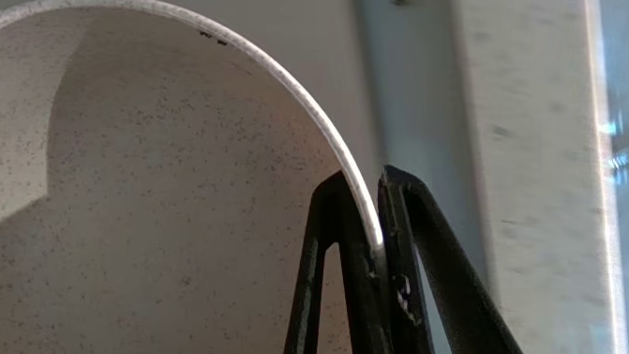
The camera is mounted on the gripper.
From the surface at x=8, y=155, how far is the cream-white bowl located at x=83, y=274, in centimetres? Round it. It comes to 4 cm.
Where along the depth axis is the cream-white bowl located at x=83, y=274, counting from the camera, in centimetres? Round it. That's 18 cm.
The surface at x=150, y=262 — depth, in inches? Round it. I'd say 7 in.
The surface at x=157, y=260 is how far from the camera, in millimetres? That's 176 mm.
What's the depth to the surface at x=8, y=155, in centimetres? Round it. The surface at x=8, y=155 sits about 17 cm away.
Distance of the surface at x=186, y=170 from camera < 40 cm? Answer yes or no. Yes
